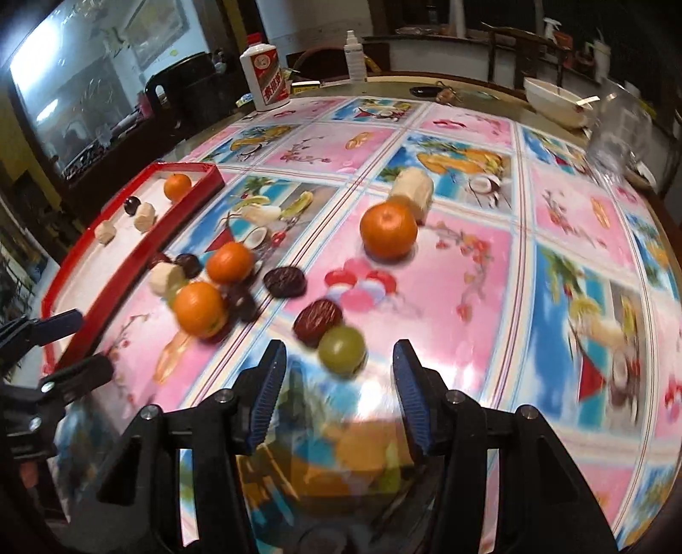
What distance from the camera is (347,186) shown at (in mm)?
226

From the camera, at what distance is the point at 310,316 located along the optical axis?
0.452 feet

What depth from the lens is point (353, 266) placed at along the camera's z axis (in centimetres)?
17.3

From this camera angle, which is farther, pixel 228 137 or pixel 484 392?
pixel 228 137

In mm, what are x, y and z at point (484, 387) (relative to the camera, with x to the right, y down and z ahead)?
(76, 56, 113)

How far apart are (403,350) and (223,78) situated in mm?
767

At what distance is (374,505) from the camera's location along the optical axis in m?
0.089

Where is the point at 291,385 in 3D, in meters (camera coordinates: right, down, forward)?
(-0.026, 0.057, 0.133)

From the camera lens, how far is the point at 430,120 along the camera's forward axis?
0.998ft

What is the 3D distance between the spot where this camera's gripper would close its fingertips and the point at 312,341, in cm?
1.7

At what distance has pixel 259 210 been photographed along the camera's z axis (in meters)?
0.229

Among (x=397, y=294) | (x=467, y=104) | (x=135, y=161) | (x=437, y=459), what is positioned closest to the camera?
(x=437, y=459)

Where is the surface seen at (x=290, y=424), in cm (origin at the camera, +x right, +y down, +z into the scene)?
(-2.5, 7.5, 12.0)

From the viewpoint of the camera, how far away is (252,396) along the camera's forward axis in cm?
7.9

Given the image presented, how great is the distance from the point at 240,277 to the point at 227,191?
5.94 inches

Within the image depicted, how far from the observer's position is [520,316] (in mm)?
130

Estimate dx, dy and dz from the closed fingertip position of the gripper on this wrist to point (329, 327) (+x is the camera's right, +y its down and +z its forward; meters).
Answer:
(-0.006, -0.012, 0.006)

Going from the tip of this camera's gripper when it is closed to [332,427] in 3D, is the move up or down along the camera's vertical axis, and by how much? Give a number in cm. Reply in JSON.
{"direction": "down", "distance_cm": 3.7}

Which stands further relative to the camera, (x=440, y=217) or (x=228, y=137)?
(x=228, y=137)

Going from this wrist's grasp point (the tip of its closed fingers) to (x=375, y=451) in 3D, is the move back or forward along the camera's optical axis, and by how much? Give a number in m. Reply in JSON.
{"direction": "back", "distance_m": 0.023}

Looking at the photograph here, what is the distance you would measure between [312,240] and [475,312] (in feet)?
0.405

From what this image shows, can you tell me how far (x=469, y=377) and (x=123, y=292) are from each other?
289 mm

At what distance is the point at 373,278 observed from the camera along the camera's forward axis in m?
0.165

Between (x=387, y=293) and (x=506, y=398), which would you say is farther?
(x=387, y=293)

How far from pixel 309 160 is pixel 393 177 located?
0.338 ft

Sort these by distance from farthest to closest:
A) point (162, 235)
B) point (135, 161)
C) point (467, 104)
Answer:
point (135, 161) > point (467, 104) > point (162, 235)

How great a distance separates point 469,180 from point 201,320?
245mm
